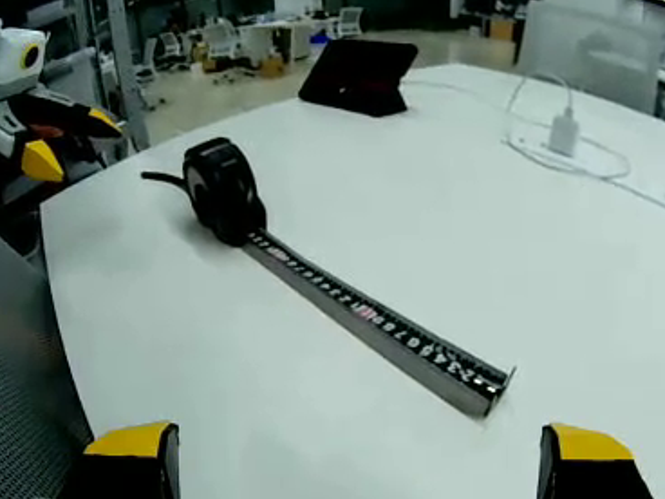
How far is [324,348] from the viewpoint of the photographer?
23.7cm

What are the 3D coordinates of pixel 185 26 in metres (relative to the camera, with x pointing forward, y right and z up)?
(4.917, -2.354, 3.433)

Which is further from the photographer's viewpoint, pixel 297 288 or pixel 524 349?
pixel 297 288

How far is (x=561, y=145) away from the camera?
1.511 ft

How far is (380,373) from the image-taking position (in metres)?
0.22

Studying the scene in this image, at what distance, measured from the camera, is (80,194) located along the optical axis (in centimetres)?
46.9

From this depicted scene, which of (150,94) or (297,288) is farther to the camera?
(150,94)

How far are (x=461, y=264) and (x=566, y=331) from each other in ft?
0.32

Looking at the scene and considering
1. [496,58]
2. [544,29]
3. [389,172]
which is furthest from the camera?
[496,58]

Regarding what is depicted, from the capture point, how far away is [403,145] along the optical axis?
48.4 centimetres

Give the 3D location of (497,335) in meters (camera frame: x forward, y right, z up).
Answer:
(0.231, 0.108, -0.057)

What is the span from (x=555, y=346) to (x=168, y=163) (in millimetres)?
516

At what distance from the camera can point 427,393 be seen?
20.3 centimetres

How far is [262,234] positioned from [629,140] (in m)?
0.64

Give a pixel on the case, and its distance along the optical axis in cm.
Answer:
(223, 185), 30.9 cm

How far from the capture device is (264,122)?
1.979 feet

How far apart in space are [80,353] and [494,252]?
1.119ft

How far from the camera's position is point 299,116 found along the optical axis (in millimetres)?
614
